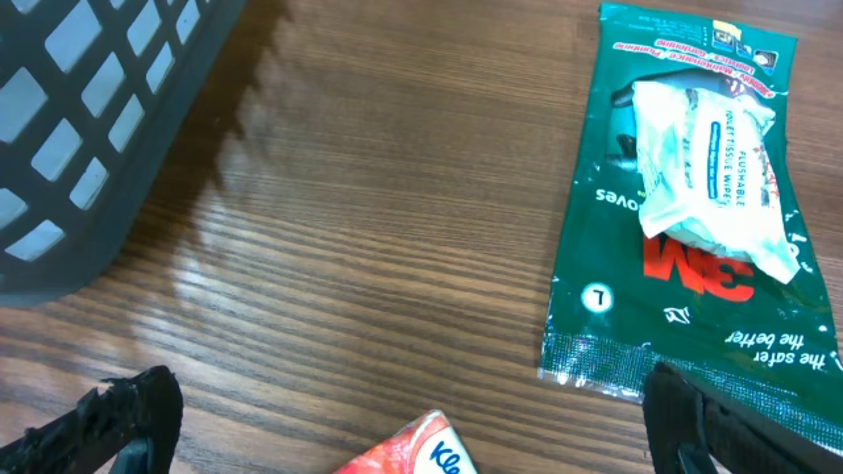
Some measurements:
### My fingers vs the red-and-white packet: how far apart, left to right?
Right 0.1 inches.

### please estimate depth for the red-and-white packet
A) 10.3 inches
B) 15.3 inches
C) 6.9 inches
C) 6.9 inches

